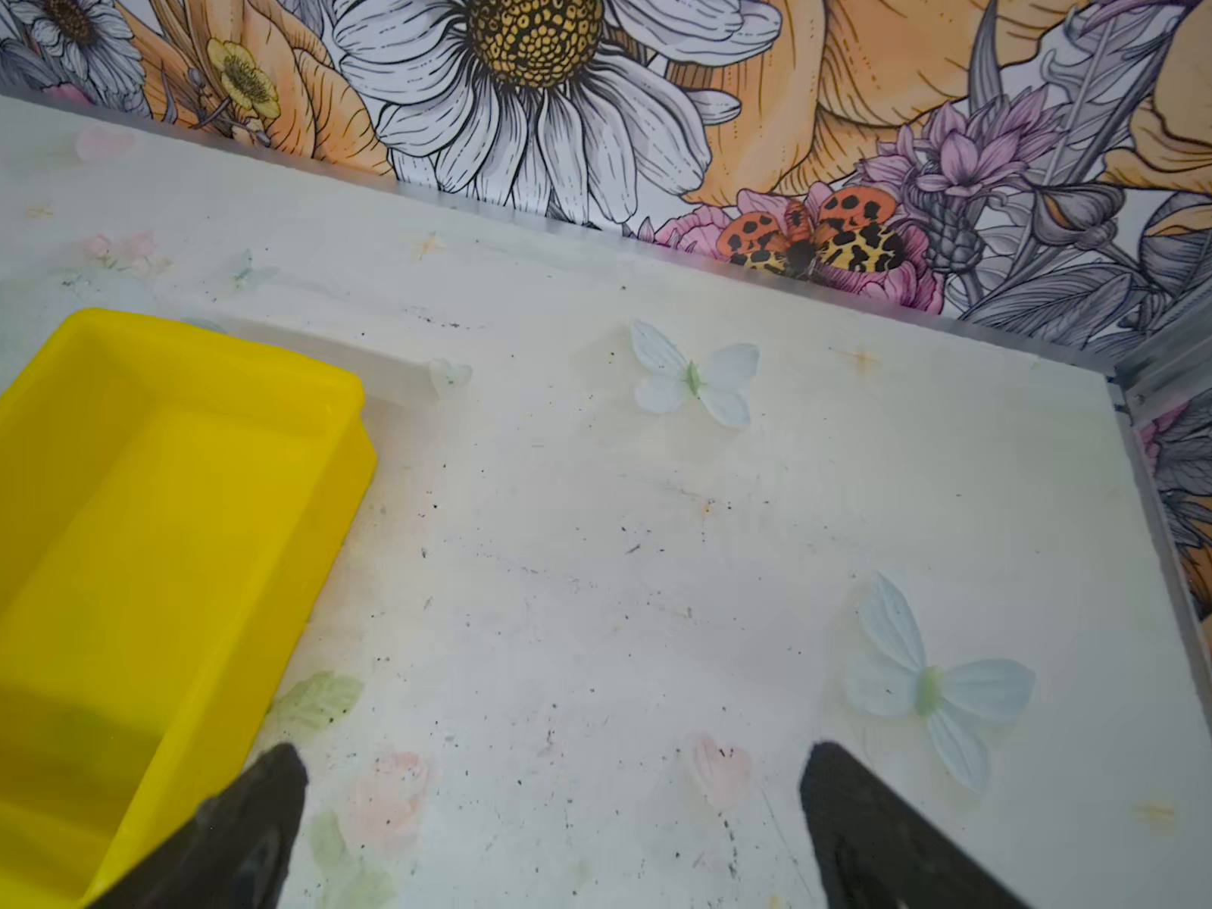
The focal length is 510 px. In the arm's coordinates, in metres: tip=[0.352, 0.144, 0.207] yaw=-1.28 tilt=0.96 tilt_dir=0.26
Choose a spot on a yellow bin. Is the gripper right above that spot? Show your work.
Yellow bin: pixel (80, 595)
Where the gripper would land: (533, 769)
Error right in the image ≈ -0.263 m
Error up in the image ≈ 0.086 m
Image right, in the arm's axes = (cos(yaw), sin(yaw)) = (cos(-1.28), sin(-1.28)) = (0.287, -0.958)
Image up, in the arm's axes = (-sin(yaw), cos(yaw)) = (0.958, 0.287)
Move = error right × image right + error up × image up = -0.263 × (0.287, -0.958) + 0.086 × (0.958, 0.287) = (0.007, 0.277) m
New position = tip + move = (0.352, 0.144) + (0.007, 0.277) = (0.359, 0.421) m
Length of the move = √(0.007² + 0.277²) = 0.277 m
Lined up (within 0.02 m)? 0.277 ≥ 0.02, so no
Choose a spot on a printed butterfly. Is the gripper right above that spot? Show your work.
Printed butterfly: pixel (894, 686)
Where the gripper would land: (533, 769)
Error right in the image ≈ 0.215 m
Error up in the image ≈ 0.040 m
Image right, in the arm's axes = (cos(yaw), sin(yaw)) = (cos(-1.28), sin(-1.28)) = (0.287, -0.958)
Image up, in the arm's axes = (-sin(yaw), cos(yaw)) = (0.958, 0.287)
Move = error right × image right + error up × image up = 0.215 × (0.287, -0.958) + 0.040 × (0.958, 0.287) = (0.100, -0.194) m
New position = tip + move = (0.352, 0.144) + (0.100, -0.194) = (0.452, -0.050) m
Length of the move = √(0.100² + (-0.194)²) = 0.218 m
Lined up (within 0.02 m)? 0.218 ≥ 0.02, so no
